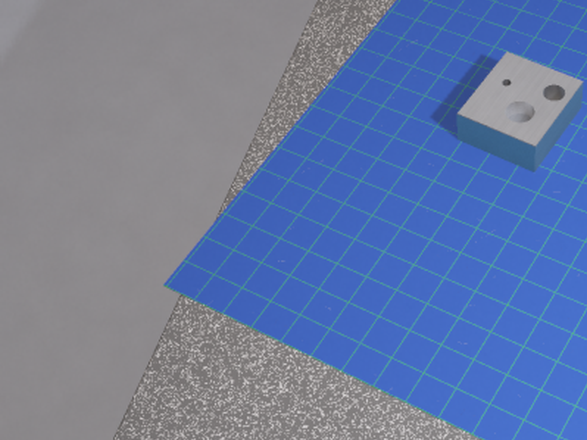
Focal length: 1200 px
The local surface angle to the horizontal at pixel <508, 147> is 90°.
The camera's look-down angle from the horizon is 51°.
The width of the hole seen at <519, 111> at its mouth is 1 inch.
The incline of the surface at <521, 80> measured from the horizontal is 0°.
